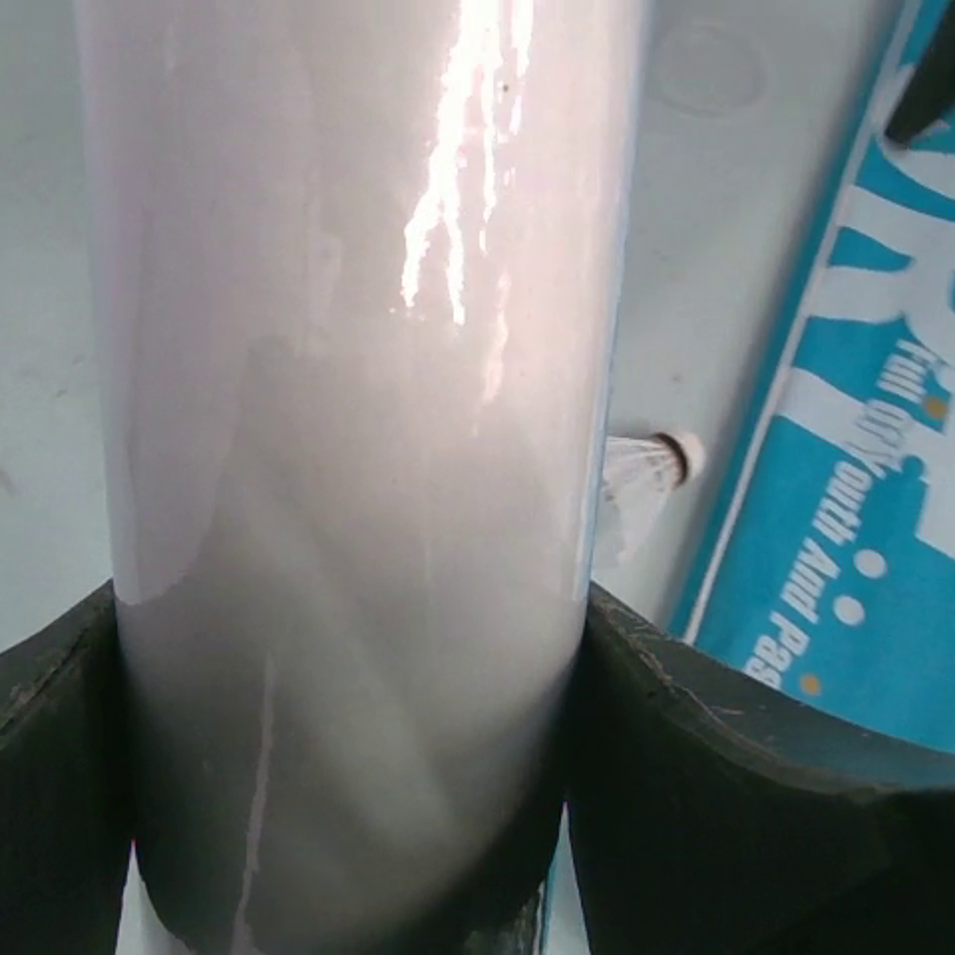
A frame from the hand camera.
Which edge of the photo, left or right, is the white shuttlecock nearer to?
right

To put a marker next to the white shuttlecock on the side farthest from the long white tube, should it go on the left or right of the white shuttlecock in the photo?
right

If objects were handed over in order from the top of the image to the bottom, which of the white shuttlecock or the long white tube would be handed over last?
the white shuttlecock

For an observer way out past the long white tube and the white shuttlecock, facing the camera, which would be the foreground object, the long white tube or the white shuttlecock?
the white shuttlecock

With only the camera's flash lighting them and equally reflective surfaces, which should I tell someone will look brighter, the white shuttlecock or the long white tube?
the long white tube

